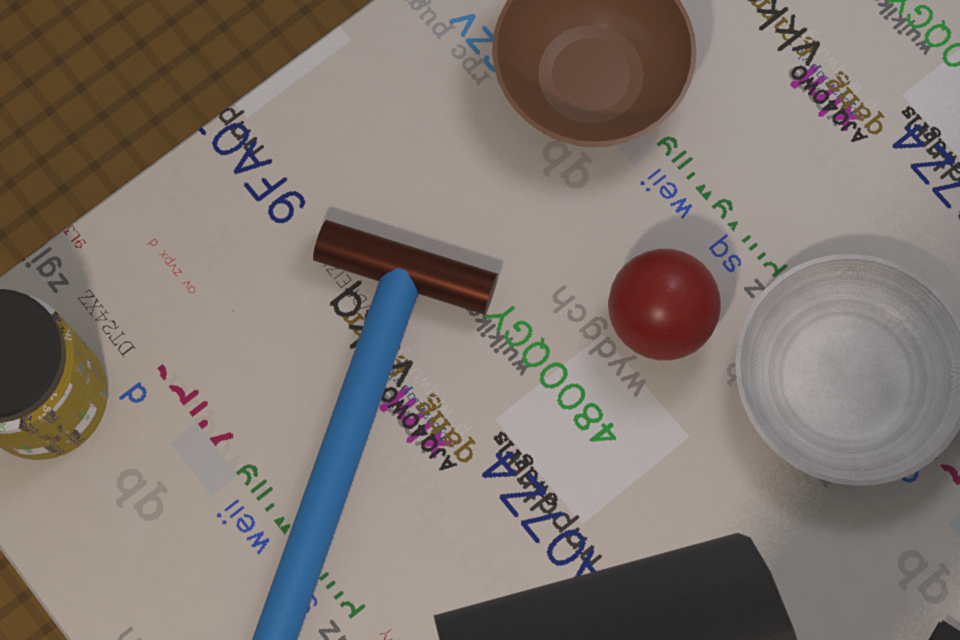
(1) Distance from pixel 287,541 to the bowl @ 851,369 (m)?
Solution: Close to 0.353 metres.
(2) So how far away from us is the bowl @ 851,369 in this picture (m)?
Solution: About 1.115 metres from the camera.
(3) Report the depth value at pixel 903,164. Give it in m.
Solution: About 1.151 metres from the camera.
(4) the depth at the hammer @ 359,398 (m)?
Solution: I'd estimate 1.091 metres.
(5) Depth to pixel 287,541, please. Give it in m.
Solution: It's roughly 1.077 metres from the lens.
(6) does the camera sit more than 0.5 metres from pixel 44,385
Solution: Yes.
